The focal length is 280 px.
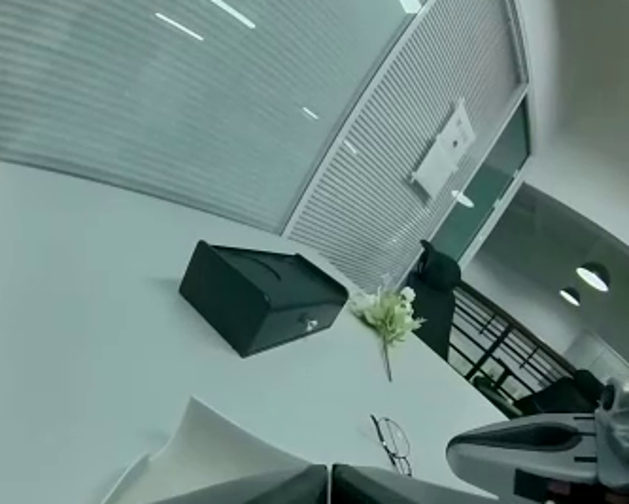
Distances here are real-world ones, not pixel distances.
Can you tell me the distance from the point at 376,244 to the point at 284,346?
4.323 ft

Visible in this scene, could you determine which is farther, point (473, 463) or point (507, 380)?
point (507, 380)

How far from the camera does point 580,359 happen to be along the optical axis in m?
2.251

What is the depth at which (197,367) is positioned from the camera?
270 mm

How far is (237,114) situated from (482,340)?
3.225 metres

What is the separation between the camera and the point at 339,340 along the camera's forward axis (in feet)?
1.655

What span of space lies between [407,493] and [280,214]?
3.571ft

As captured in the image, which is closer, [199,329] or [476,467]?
[476,467]

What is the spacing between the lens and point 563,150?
103.77 inches

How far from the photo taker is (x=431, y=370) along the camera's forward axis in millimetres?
605

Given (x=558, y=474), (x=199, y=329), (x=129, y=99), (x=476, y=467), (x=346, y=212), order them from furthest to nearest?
(x=346, y=212) → (x=129, y=99) → (x=199, y=329) → (x=476, y=467) → (x=558, y=474)

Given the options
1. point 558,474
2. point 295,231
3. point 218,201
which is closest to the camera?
point 558,474

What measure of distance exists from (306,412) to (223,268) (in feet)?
0.648

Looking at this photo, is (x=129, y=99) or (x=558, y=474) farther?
(x=129, y=99)

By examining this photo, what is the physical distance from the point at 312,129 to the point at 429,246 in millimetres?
662

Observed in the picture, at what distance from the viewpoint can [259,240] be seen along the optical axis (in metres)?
0.884

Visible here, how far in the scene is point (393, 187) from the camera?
1.488m

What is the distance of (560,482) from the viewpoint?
3.63 inches

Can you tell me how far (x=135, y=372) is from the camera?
22.3cm

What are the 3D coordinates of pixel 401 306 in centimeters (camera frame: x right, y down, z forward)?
(21.7, 13.1, 68.6)

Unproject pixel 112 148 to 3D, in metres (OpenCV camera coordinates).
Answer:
(-0.505, -0.286, 0.664)

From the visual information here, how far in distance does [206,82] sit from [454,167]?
60.57 inches

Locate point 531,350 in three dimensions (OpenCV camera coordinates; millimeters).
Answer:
(2345, 937, 2469)
